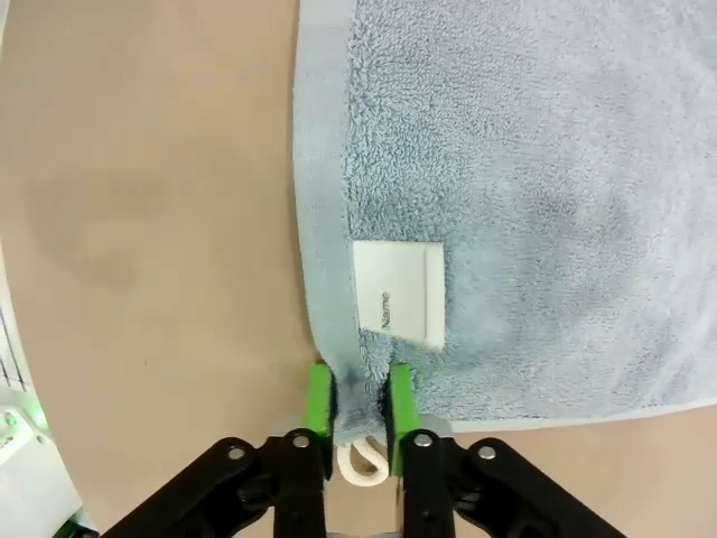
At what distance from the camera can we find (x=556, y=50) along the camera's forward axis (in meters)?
0.114

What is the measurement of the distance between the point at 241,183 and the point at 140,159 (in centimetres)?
4.1

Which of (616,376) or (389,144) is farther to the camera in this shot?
(616,376)

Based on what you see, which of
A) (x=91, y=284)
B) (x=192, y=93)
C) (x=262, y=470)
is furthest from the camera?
(x=91, y=284)

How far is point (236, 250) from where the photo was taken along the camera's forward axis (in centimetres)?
13.9

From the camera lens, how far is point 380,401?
146mm

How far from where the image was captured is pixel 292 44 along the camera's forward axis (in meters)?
0.117

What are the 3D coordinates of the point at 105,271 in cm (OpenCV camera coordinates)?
(-10.3, -0.2, 14.2)

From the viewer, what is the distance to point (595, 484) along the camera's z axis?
0.181 m

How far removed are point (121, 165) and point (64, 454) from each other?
0.179 metres

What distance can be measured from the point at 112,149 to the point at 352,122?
0.090 m

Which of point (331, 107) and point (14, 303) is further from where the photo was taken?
point (14, 303)

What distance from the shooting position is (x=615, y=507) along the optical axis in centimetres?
19.0

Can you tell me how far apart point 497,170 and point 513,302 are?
49 mm

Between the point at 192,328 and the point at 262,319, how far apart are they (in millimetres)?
30

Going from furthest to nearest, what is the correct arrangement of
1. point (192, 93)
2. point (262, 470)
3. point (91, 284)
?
point (91, 284) → point (192, 93) → point (262, 470)

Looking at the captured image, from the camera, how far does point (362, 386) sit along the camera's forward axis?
147mm

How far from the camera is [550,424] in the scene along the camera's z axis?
16.4 cm

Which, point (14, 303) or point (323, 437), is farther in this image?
point (14, 303)

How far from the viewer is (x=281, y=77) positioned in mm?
120

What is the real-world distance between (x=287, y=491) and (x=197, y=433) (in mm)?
106

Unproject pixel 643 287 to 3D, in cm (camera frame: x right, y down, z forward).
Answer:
(11.8, 0.4, 14.1)

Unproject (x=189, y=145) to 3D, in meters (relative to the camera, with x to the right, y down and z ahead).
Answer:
(-0.059, -0.046, 0.127)
